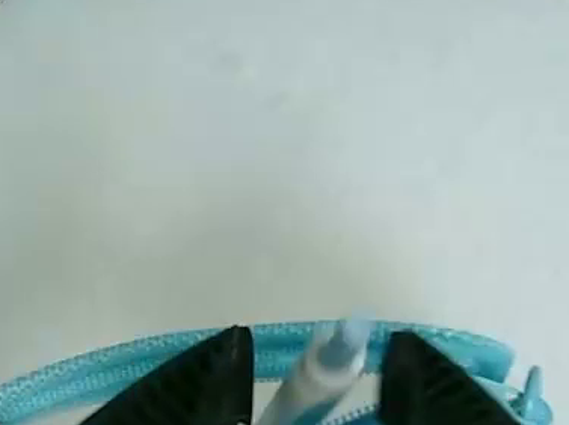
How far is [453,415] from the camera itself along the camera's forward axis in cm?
10.5

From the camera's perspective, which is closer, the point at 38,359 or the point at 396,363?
the point at 396,363

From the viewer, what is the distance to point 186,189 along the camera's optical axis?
1.399 ft

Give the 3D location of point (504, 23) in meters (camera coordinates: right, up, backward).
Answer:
(0.138, 0.118, -0.433)

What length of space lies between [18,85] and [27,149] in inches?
2.49

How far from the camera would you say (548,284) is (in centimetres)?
34.4

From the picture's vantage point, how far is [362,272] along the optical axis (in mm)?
370

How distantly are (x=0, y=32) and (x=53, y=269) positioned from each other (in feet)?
0.738

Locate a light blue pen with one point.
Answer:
(317, 376)

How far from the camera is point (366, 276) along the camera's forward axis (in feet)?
1.208

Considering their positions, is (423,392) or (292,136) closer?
(423,392)

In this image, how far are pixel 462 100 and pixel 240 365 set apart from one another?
318 millimetres

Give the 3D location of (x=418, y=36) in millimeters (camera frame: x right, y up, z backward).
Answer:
(86, 112, -444)

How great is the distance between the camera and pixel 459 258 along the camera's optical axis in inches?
14.25

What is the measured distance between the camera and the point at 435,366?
0.121 m

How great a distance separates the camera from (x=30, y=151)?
471 millimetres

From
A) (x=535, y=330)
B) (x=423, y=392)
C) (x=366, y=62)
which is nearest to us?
(x=423, y=392)

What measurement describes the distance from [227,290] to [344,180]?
0.095 m
